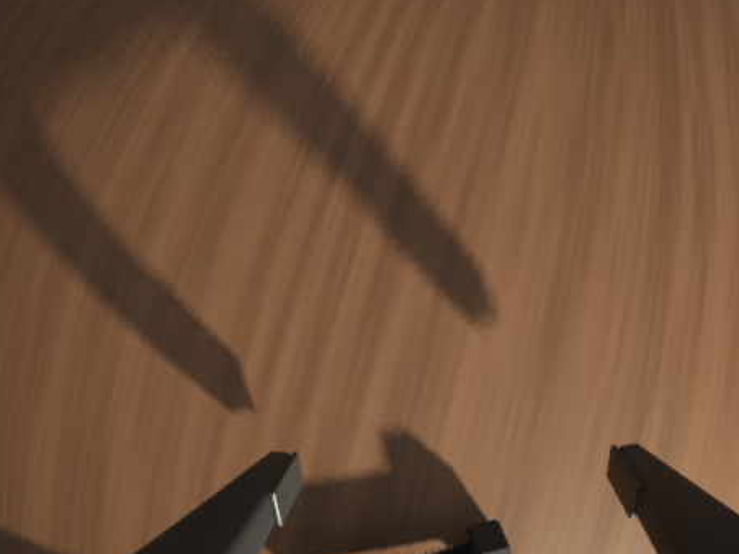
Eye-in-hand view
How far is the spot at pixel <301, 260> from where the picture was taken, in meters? Approx. 0.136 metres.
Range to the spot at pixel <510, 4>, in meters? Approx. 0.155 metres.
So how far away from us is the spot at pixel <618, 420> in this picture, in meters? Approx. 0.125 metres.
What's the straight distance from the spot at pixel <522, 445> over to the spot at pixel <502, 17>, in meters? Approx. 0.153 metres.
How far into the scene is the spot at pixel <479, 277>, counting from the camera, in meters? Approx. 0.134 metres.
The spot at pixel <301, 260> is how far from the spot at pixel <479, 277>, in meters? Approx. 0.053 metres.
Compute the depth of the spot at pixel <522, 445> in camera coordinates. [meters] Approx. 0.124 metres.
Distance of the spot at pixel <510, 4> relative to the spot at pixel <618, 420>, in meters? Approx. 0.159 metres.
